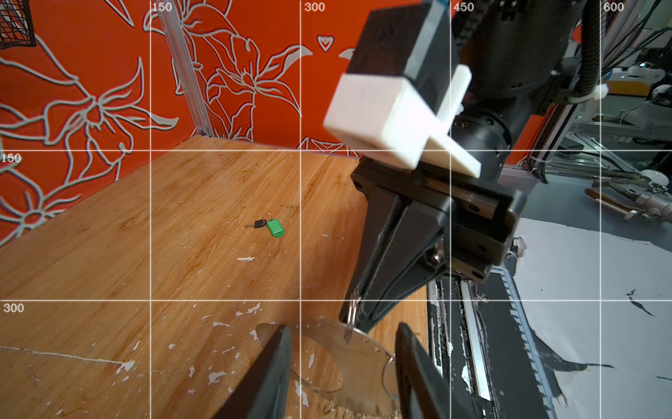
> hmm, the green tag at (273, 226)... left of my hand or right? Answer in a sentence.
To center on the green tag at (273, 226), the arm must translate left.
